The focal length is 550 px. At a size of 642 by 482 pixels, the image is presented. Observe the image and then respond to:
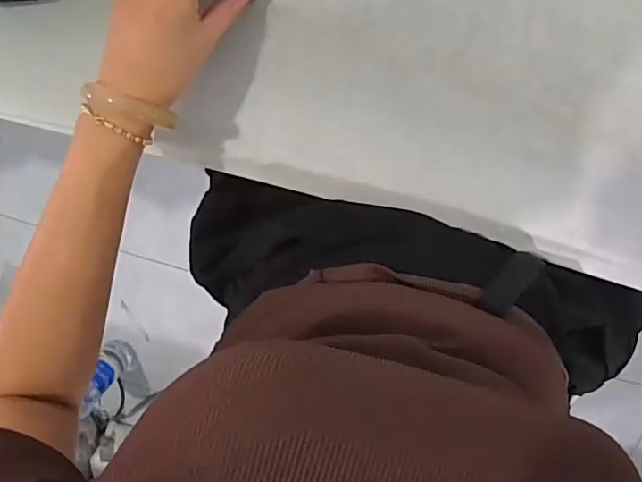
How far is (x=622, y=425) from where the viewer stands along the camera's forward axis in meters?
1.259

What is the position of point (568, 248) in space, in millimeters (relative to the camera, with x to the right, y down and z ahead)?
(190, 5, 391)

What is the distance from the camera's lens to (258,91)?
384mm

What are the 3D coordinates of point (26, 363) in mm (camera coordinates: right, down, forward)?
(-190, 80, 313)

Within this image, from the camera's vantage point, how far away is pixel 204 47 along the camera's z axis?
1.064 ft

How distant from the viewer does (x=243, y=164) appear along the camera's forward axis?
0.404 meters

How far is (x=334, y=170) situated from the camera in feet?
1.301

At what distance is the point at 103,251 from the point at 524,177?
11.68 inches

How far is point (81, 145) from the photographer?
312 mm

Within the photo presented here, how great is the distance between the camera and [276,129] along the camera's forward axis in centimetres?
38.8

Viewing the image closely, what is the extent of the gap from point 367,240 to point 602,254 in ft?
0.612

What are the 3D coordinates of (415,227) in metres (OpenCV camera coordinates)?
(0.070, -0.010, 0.406)

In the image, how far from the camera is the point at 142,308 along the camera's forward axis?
1.328 meters

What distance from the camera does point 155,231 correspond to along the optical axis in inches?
49.26
